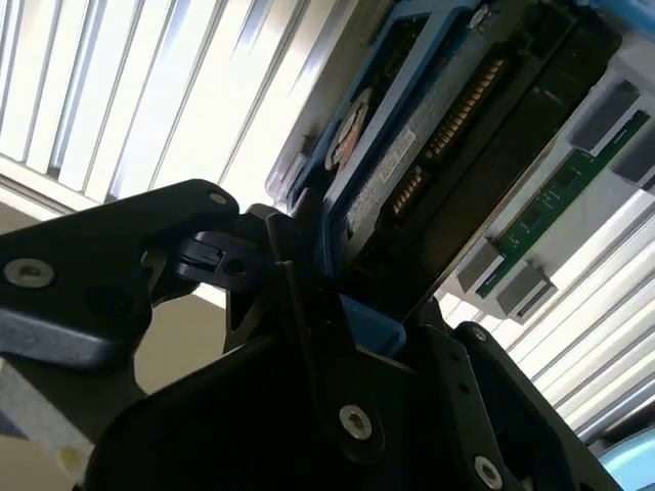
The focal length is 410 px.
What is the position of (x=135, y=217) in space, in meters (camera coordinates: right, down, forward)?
(-0.042, -0.006, 0.088)

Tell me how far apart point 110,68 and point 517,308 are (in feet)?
0.979

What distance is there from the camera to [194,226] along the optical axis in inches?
3.86

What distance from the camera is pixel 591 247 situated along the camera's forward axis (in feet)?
0.920

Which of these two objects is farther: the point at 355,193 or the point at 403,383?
the point at 355,193

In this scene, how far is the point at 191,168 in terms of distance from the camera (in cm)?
26.5

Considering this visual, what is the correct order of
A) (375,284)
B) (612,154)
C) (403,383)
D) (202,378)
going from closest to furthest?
(202,378)
(403,383)
(375,284)
(612,154)

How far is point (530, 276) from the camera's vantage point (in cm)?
27.1

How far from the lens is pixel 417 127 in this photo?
4.24 inches

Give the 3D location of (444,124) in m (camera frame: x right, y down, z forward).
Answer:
(0.029, -0.029, 0.098)

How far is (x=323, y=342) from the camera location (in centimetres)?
7.8

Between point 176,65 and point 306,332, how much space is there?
21.8 centimetres

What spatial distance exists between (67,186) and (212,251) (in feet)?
0.756

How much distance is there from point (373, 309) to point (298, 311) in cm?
2.9

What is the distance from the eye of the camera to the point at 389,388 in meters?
0.084

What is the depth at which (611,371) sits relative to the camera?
0.332 metres

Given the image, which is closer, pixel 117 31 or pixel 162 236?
pixel 162 236

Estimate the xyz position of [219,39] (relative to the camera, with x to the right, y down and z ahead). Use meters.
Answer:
(-0.061, -0.117, 0.229)

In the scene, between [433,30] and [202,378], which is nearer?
[202,378]

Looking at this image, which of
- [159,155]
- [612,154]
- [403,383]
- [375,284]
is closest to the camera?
[403,383]

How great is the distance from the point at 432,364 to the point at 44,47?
0.277 metres

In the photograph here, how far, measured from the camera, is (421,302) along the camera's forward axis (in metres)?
0.106

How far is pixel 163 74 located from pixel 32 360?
0.725 ft
